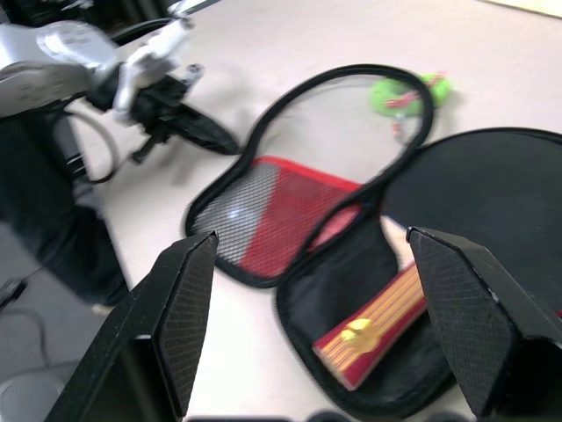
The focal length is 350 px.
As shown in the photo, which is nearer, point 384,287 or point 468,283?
point 468,283

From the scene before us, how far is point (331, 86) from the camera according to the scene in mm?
401

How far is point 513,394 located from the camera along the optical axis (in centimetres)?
6.3

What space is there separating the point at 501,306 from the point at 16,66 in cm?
37.3

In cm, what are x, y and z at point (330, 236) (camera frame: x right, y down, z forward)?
(4.2, 1.9, 26.8)

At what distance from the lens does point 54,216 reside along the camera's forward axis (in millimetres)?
888

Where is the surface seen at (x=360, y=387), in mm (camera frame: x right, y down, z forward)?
(50, 103, 201)

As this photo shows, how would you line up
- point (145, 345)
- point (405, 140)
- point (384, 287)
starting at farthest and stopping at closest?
point (405, 140), point (384, 287), point (145, 345)

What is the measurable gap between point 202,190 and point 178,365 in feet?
0.891

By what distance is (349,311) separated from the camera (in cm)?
23.0

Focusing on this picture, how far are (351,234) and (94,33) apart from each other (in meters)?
0.318

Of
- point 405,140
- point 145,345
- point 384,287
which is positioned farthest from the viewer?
point 405,140

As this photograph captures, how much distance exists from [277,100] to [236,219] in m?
0.165

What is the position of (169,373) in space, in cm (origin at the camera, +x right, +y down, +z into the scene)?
(-2.0, 3.0, 6.4)

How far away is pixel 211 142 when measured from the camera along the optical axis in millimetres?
362

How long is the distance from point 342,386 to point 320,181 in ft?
0.547

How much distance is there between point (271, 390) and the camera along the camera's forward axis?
0.217 meters

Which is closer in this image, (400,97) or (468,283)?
(468,283)

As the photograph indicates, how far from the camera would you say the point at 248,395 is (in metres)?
0.217

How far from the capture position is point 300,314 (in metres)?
0.236

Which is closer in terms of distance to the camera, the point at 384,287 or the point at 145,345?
the point at 145,345

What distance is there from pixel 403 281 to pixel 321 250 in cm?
6.2

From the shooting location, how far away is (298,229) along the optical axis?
283mm
